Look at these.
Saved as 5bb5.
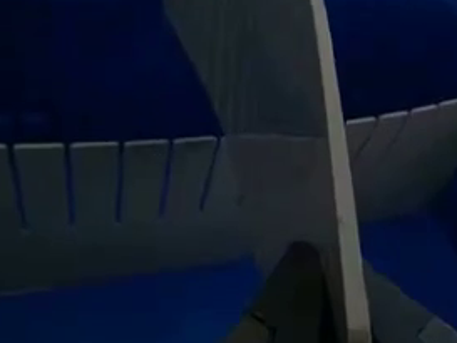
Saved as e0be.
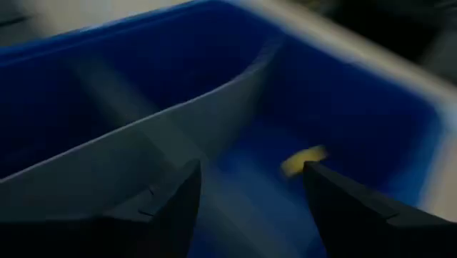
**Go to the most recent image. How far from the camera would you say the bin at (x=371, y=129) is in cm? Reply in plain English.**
Measured from the camera, the bin at (x=371, y=129) is 34.6 cm away.

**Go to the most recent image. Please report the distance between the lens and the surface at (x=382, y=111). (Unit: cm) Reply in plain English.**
The depth of the surface at (x=382, y=111) is 32.7 cm.

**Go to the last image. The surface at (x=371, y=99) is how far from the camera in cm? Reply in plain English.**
The camera's distance to the surface at (x=371, y=99) comes out to 32.9 cm.

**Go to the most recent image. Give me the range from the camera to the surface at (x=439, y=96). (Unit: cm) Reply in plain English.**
In camera coordinates, the surface at (x=439, y=96) has a depth of 59.9 cm.

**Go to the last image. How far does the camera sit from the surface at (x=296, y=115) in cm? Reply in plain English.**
The surface at (x=296, y=115) is at a depth of 41.6 cm.

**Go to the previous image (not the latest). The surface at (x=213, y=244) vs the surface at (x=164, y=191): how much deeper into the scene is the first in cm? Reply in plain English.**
Taking the surface at (x=164, y=191) as the reference, the surface at (x=213, y=244) is farther away by 6.6 cm.

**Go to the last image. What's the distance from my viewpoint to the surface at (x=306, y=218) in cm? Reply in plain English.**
The surface at (x=306, y=218) lies at roughly 34.5 cm from the camera.

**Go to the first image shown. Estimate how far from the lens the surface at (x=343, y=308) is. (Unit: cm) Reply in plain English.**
The surface at (x=343, y=308) appears at a camera distance of 7.9 cm.

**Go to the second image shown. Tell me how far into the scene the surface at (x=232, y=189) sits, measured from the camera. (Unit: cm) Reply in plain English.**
From the look of it, the surface at (x=232, y=189) is 36.4 cm from the camera.

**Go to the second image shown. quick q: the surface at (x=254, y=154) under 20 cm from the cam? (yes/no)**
no

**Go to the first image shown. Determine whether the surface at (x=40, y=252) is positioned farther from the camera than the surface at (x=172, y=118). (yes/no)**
no

